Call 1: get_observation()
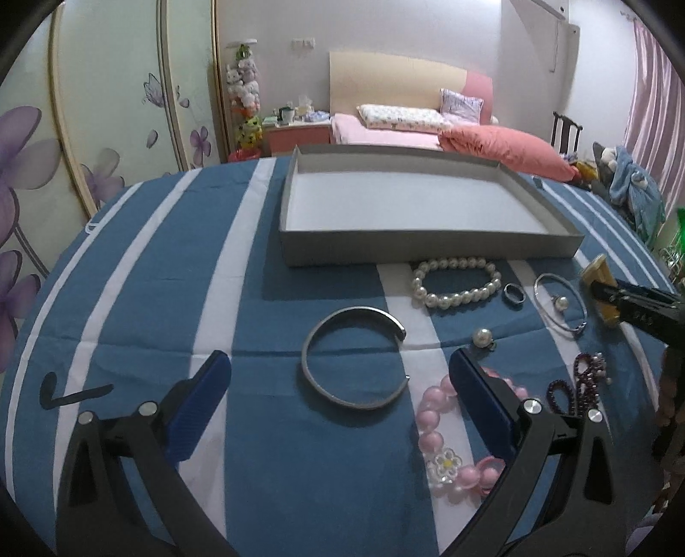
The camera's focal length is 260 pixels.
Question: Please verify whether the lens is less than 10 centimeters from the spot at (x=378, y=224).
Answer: no

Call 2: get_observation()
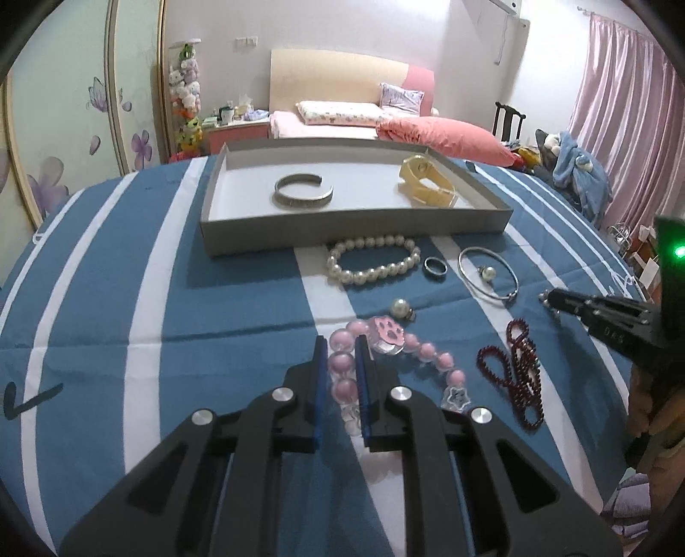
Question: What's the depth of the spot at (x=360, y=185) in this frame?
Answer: approx. 30.8 centimeters

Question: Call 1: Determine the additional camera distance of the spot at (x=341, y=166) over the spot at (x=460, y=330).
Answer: approx. 16.9 centimeters

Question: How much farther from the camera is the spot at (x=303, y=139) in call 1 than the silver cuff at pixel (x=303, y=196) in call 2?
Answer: 142.3 centimeters

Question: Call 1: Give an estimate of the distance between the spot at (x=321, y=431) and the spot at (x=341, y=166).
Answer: approx. 31.5 centimeters

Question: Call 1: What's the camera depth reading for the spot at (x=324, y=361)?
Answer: approx. 14.9 centimeters

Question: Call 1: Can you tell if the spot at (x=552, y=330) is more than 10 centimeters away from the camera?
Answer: yes

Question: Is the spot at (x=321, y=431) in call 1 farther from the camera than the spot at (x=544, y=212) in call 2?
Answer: no

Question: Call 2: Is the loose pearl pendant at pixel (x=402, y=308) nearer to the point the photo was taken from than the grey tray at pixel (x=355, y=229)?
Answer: yes

